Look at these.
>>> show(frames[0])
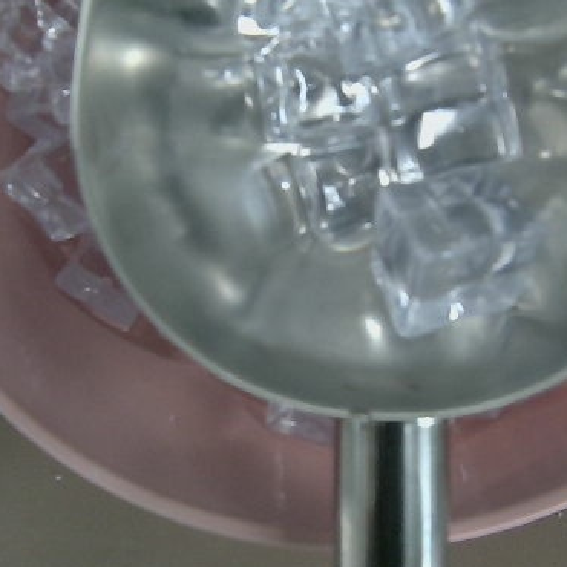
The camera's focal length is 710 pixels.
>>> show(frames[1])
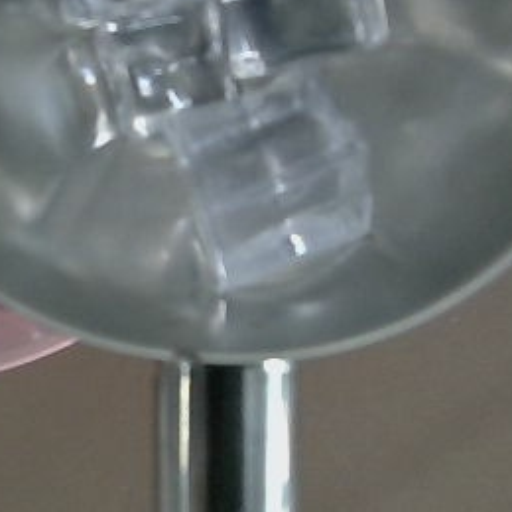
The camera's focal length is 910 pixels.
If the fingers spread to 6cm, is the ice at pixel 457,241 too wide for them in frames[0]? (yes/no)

no

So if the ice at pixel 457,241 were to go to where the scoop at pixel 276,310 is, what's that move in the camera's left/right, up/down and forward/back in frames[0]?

left: 2.8cm, down: 1.0cm and forward: 0.2cm

